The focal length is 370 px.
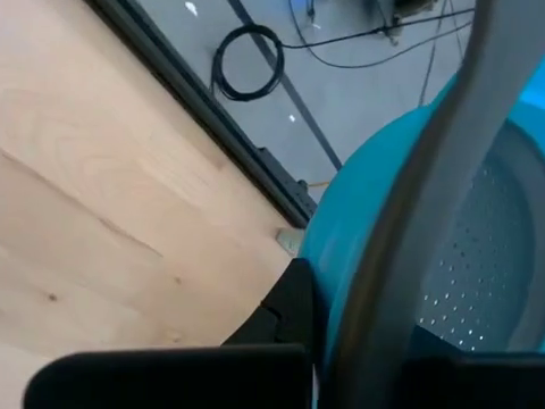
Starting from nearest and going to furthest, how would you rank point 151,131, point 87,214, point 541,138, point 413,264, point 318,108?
point 413,264 → point 541,138 → point 87,214 → point 151,131 → point 318,108

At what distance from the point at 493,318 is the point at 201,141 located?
263 mm

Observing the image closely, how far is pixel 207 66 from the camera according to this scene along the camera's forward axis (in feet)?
4.819

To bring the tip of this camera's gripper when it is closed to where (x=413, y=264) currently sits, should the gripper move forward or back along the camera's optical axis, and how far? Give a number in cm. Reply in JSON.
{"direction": "back", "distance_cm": 5.2}

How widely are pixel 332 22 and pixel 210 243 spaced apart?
7.562 ft

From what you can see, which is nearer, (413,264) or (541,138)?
(413,264)

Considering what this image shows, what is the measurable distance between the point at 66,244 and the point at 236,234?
16.3 centimetres

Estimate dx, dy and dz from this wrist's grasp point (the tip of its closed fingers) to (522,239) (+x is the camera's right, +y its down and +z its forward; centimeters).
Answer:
(9.6, -0.5, 4.6)

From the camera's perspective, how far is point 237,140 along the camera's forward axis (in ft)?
1.177

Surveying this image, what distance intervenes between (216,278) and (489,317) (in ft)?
0.805

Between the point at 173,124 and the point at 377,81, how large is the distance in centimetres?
282.8

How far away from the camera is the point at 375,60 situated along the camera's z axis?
9.193ft

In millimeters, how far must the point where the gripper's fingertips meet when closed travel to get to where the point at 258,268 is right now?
294

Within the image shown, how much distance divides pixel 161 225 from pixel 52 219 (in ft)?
0.272

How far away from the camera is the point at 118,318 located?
0.273 m

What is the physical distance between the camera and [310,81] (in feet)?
6.875

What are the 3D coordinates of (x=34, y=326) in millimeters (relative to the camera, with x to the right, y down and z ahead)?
(-149, 77, 230)

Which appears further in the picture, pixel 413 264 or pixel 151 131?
pixel 151 131

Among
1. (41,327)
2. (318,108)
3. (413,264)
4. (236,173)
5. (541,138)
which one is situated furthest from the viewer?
(318,108)

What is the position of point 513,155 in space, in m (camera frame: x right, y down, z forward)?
(0.097, -0.020, 0.146)

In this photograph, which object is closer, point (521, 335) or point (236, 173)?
point (521, 335)

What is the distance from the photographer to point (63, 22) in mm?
243

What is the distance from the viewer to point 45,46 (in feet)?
0.770

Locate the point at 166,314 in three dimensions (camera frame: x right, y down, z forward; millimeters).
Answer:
(-88, 91, 306)

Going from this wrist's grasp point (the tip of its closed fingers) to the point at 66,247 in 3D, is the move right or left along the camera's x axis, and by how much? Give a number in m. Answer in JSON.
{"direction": "left", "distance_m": 0.149}

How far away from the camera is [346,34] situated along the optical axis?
2.434 meters

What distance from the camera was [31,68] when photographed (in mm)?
229
